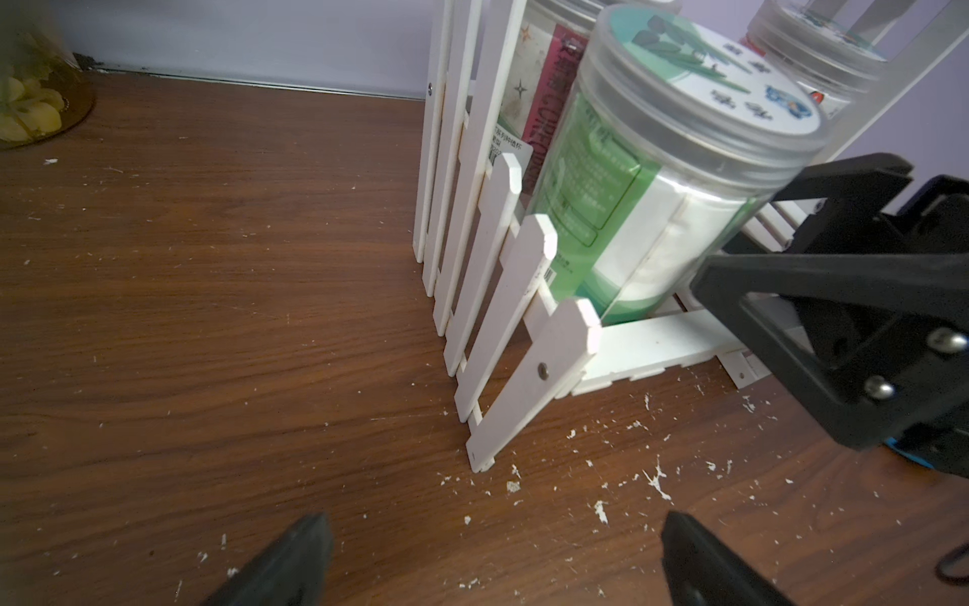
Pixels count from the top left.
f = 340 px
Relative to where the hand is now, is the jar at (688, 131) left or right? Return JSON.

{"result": "right"}

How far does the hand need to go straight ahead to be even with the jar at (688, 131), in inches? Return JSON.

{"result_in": 2}

